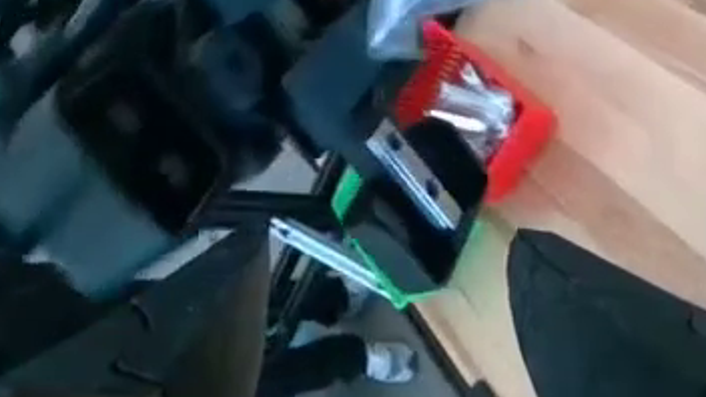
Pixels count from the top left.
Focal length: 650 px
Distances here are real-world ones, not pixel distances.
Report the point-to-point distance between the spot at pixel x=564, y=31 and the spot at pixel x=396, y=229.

approximately 40.8 centimeters

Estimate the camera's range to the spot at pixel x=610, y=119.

approximately 49.9 centimeters

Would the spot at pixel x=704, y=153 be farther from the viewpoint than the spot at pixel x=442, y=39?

no

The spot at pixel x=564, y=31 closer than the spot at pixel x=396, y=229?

no

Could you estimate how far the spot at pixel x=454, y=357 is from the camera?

approximately 62.2 centimeters

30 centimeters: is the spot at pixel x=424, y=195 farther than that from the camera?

no

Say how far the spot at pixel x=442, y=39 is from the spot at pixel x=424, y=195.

approximately 41.3 centimeters

